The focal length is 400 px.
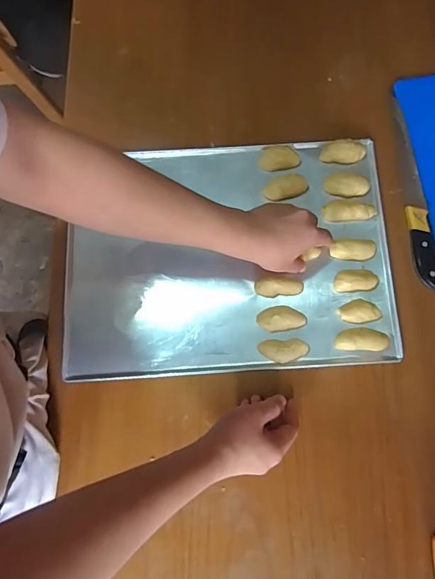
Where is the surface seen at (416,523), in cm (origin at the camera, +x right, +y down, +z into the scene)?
(25.0, 28.9, 52.0)

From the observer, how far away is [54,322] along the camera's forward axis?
1.881 ft

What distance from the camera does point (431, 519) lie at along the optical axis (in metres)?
0.52

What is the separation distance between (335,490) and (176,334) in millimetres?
285

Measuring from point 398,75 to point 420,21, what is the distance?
0.12 metres

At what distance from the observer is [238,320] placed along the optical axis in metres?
0.56

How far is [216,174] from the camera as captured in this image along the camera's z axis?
58.6 cm

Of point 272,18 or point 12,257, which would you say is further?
point 12,257

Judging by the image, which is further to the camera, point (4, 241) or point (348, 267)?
point (4, 241)

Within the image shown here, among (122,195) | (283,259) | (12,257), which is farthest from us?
(12,257)

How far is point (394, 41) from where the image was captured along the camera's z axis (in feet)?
1.97

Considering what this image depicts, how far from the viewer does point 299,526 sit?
51.9 centimetres

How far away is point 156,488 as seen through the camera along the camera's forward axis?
0.38 metres

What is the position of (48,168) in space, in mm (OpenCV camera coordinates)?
(-137, -101, 331)

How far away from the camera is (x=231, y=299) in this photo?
57.1cm

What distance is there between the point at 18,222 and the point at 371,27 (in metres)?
1.21

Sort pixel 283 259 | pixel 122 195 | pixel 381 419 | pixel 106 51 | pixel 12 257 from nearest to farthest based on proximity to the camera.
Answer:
pixel 122 195
pixel 283 259
pixel 381 419
pixel 106 51
pixel 12 257

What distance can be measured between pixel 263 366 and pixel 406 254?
25.5 cm

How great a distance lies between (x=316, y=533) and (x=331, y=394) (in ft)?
0.53

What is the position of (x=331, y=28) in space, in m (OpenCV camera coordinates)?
(0.185, -0.426, 0.612)

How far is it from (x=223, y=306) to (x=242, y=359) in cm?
7.9

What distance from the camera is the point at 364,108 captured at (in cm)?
59.0

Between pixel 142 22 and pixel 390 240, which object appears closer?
pixel 390 240
